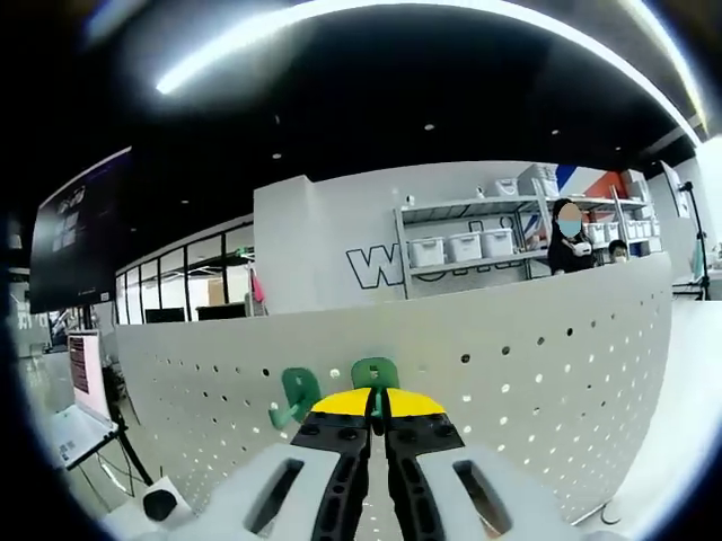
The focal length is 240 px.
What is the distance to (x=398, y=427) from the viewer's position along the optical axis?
0.229ft

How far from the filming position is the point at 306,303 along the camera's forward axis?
255.3cm

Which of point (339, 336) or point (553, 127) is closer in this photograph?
point (339, 336)

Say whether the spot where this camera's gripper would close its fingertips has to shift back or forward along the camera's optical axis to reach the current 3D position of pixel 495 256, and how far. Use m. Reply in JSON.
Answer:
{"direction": "forward", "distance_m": 1.852}

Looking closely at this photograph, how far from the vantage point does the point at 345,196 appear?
8.939ft

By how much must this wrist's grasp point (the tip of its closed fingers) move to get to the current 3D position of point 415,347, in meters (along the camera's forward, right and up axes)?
(0.002, 0.011, 0.016)

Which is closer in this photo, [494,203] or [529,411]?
[529,411]

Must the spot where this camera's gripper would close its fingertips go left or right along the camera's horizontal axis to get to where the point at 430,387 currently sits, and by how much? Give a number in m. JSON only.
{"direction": "right", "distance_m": 0.021}

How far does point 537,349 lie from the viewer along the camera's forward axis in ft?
0.394

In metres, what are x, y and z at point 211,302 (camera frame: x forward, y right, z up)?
(3.495, -2.904, -0.447)

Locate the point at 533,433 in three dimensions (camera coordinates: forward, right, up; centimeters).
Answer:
(11.6, 11.4, -11.3)

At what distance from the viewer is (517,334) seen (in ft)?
0.401

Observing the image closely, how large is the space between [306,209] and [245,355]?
2.718 m

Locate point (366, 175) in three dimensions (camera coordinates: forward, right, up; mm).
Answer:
(2717, -115, 1241)

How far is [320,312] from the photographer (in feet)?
0.448

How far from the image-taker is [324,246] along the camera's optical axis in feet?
8.883

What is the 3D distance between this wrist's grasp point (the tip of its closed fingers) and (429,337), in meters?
0.029

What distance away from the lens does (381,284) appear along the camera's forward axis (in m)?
2.659

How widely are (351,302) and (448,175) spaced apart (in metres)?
1.910

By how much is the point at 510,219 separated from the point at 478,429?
303.4 centimetres

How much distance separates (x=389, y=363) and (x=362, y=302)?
2549 mm

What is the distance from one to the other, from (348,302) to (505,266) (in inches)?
72.49

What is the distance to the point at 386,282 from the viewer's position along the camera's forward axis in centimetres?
266.0

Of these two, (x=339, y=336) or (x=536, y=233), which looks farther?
(x=536, y=233)

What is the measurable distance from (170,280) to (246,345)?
5.344m
